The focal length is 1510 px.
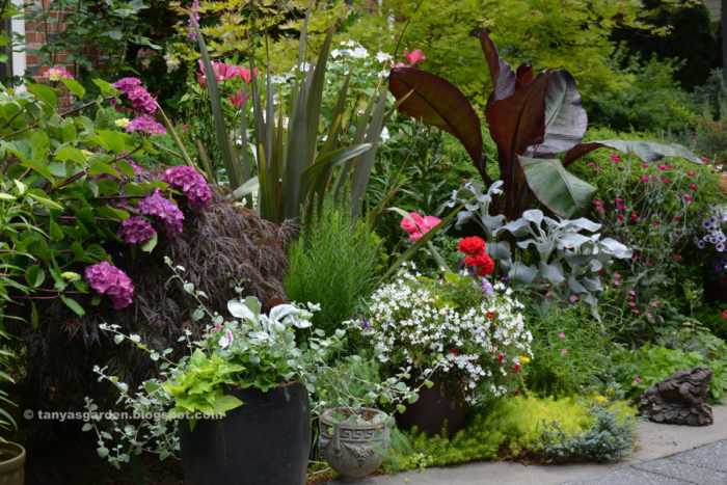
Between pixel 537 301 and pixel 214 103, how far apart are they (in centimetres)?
283

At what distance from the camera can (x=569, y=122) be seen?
11.8 metres

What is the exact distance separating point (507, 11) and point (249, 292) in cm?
766

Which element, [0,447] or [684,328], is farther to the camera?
[684,328]

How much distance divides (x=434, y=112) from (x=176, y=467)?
460 centimetres

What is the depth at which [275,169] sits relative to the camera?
8516mm

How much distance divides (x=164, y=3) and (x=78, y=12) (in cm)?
188

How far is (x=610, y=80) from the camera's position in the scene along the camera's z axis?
14.8 metres

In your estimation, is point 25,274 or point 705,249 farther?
point 705,249

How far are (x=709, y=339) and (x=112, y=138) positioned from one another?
6.45 m

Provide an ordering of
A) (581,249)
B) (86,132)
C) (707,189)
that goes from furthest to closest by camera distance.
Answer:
1. (707,189)
2. (581,249)
3. (86,132)

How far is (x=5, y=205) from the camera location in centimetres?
592

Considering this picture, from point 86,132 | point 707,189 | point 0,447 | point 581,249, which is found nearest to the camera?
point 0,447

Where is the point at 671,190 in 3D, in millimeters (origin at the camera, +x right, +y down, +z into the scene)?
(2474, -417, 12156)

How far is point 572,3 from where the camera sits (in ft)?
45.2

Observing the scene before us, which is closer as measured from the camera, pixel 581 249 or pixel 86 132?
pixel 86 132

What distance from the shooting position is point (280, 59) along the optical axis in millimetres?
13062

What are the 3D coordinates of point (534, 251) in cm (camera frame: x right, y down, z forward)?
(132, 7, 1165)

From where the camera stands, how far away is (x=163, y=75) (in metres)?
14.9

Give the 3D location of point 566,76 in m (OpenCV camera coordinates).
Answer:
(1.64, -1.34, 12.20)

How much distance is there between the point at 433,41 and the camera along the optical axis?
14266 millimetres

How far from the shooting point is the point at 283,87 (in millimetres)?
11672

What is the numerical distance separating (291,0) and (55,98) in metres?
6.87
